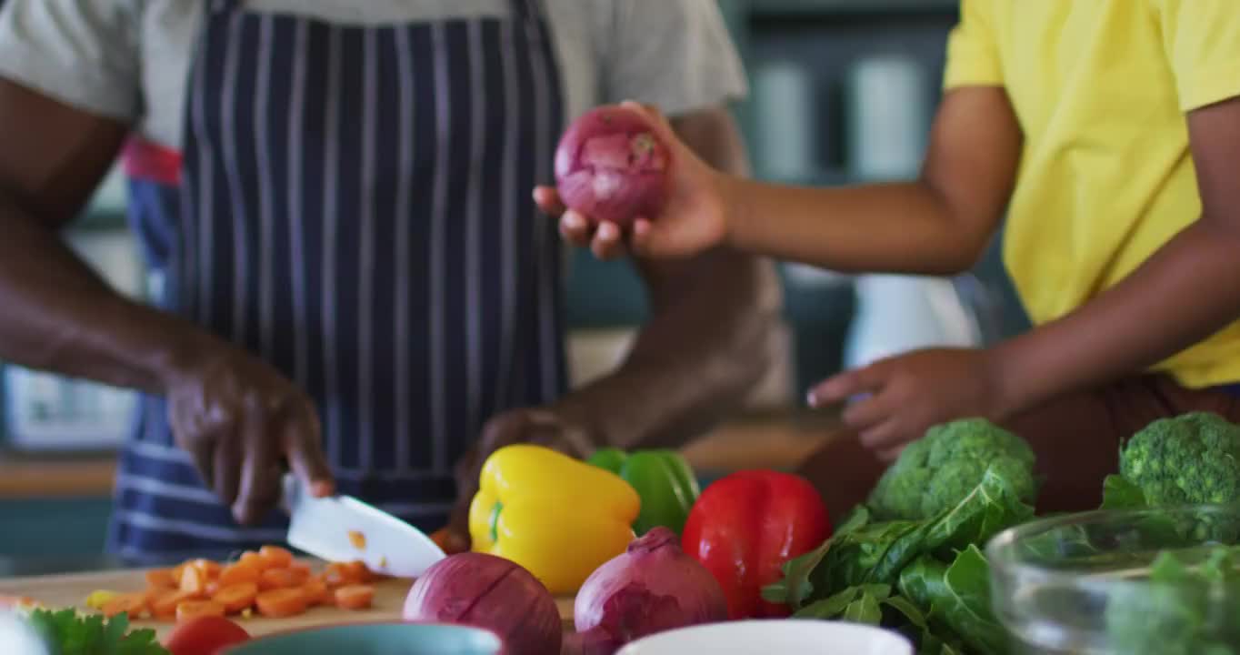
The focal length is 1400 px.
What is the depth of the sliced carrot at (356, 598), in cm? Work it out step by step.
Opposite edges: (333, 597), (374, 597)
Physical size: about 2.7 cm
Size in pixels = 374 - 333 = 41 px
Distance = focal length * physical size / size in pixels = 1400 * 2.7 / 41 = 92.2 cm
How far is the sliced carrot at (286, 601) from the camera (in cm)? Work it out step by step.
Opposite edges: (255, 605), (310, 598)
Physical size: about 3.6 cm
Size in pixels = sqrt((310 - 255)^2 + (605 - 598)^2) = 55 px
Distance = focal length * physical size / size in pixels = 1400 * 3.6 / 55 = 91.6 cm
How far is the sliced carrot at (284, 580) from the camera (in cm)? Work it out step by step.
Opposite edges: (259, 581), (308, 574)
Physical size: about 3.3 cm
Size in pixels = sqrt((308 - 259)^2 + (581 - 574)^2) = 49 px
Distance = focal length * physical size / size in pixels = 1400 * 3.3 / 49 = 94.3 cm
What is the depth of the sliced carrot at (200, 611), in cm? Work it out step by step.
Opposite edges: (175, 614), (225, 606)
Physical size: about 3.1 cm
Size in pixels = sqrt((225 - 175)^2 + (614 - 606)^2) = 51 px
Distance = focal length * physical size / size in pixels = 1400 * 3.1 / 51 = 85.1 cm
